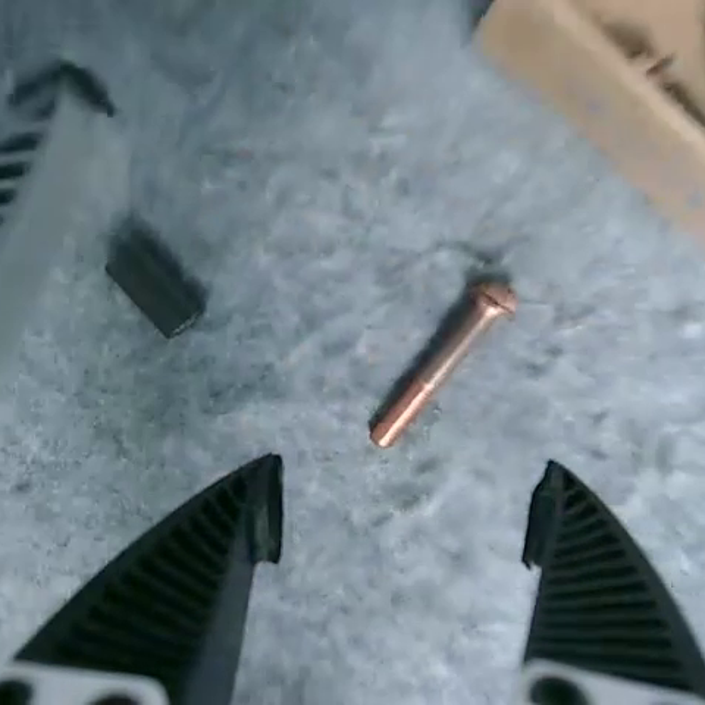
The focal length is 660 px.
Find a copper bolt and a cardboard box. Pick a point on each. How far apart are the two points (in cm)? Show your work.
Copper bolt: at (441, 369), depth: about 24.0 cm
Cardboard box: at (599, 110), depth: about 21.0 cm
Offset in the image plane: about 9.4 cm
Depth offset = 24.0 - 21.0 = 3.0 cm
Distance = sqrt(offset in the image plane^2 + depth offset^2) = sqrt(9.4^2 + 3.0^2) = 9.9 cm
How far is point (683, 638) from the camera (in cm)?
8.1
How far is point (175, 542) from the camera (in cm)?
10.0
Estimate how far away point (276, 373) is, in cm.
24.7
